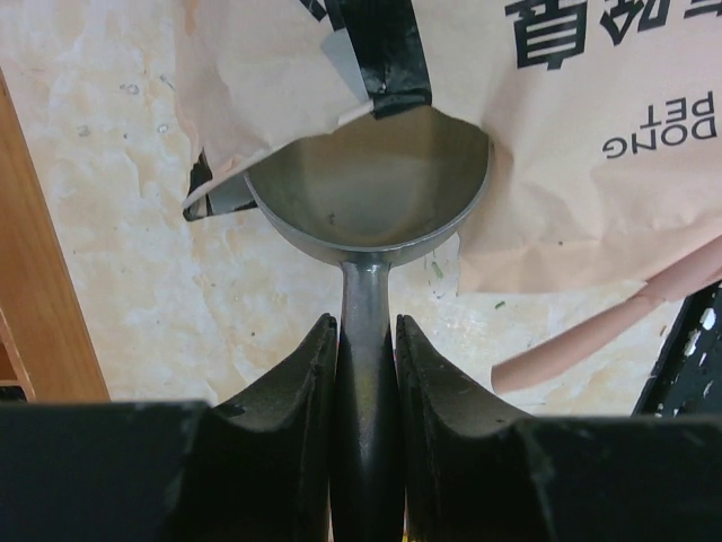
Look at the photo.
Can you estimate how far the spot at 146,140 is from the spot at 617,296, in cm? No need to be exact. 27 centimetres
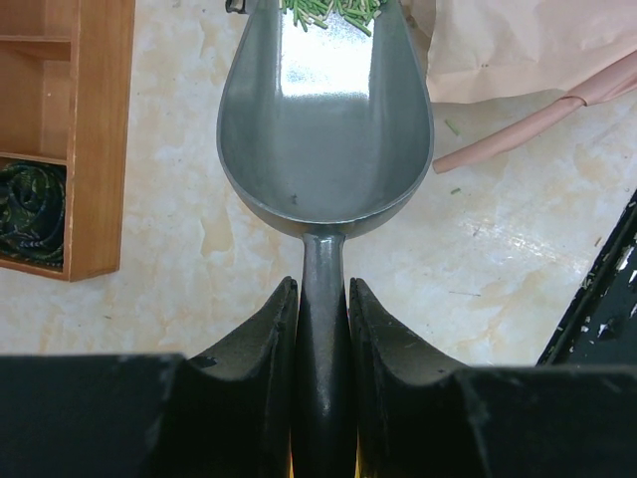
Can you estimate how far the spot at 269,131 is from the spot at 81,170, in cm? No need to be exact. 19 centimetres
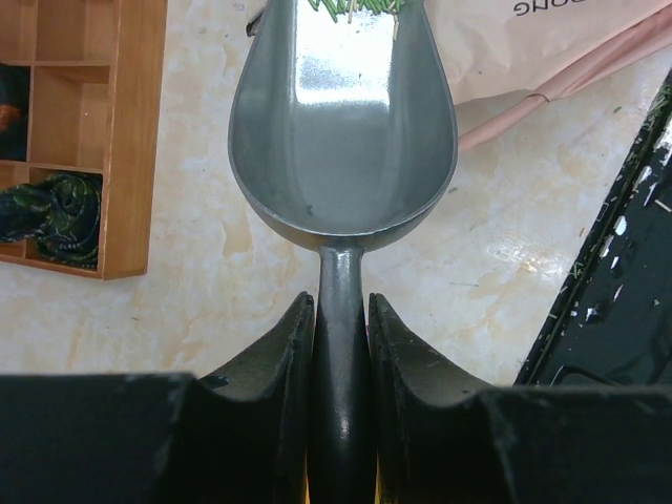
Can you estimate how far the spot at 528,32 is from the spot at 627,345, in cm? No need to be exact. 20 centimetres
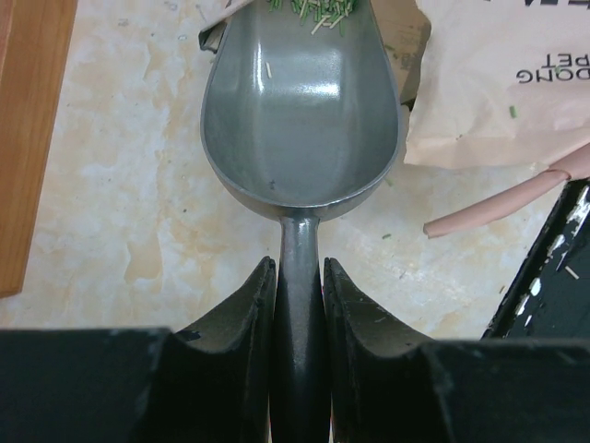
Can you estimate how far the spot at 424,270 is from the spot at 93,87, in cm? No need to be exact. 28 centimetres
